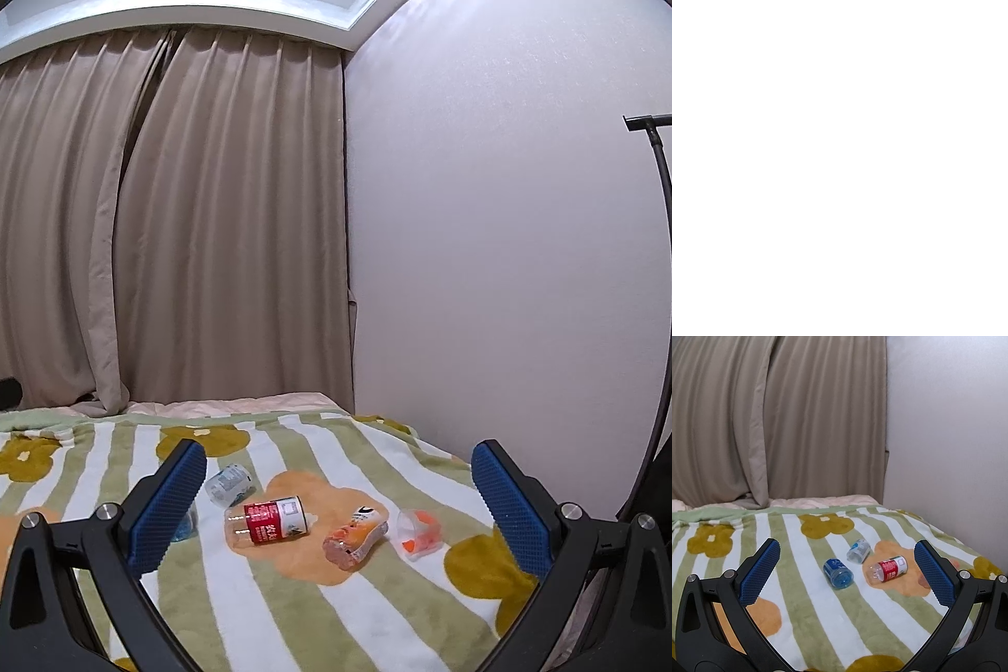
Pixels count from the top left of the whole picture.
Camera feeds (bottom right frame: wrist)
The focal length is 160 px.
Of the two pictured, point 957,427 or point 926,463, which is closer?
point 957,427

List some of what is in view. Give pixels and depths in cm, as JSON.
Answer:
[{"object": "plain white wall", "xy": [964, 440], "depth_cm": 54.9}, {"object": "pale pink sheet", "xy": [819, 501], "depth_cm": 103.3}]

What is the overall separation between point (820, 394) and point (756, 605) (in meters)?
1.004

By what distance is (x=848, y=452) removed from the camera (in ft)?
3.262

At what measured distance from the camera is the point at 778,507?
84.0cm

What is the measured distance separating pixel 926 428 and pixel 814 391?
0.699m

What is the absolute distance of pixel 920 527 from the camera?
68.7 centimetres

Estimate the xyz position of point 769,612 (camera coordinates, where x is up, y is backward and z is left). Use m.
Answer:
(-0.273, -0.300, 0.178)

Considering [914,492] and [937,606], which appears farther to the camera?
[914,492]

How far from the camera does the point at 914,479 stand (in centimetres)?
94.1

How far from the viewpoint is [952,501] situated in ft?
2.245

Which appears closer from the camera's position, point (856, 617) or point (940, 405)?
point (856, 617)

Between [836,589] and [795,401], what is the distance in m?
0.915

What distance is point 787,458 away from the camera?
859mm

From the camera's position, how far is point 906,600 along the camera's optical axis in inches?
13.89

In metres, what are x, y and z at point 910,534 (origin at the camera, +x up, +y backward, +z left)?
(-0.138, -0.653, -0.312)

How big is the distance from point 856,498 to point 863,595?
79.2 centimetres

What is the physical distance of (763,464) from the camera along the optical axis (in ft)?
2.603
